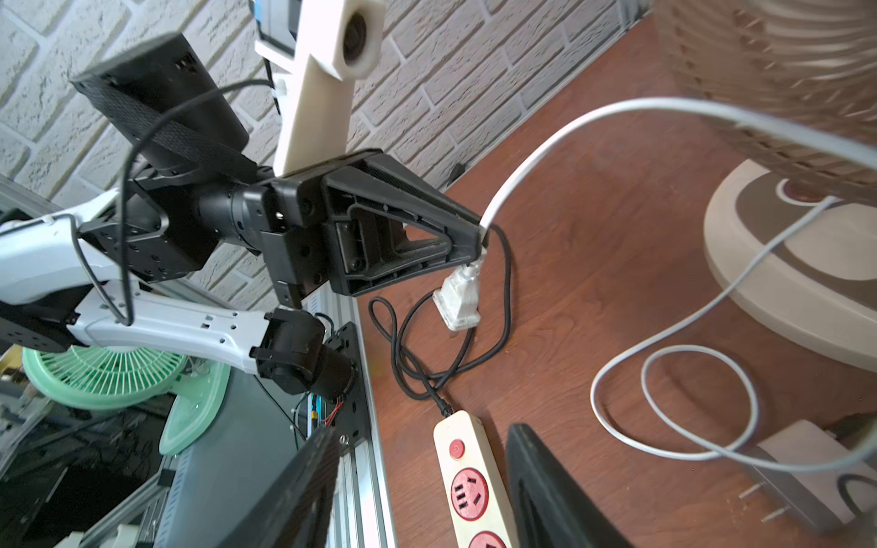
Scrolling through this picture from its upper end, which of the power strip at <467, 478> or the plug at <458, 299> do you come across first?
the plug
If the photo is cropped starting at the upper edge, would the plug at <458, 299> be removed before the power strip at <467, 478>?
yes
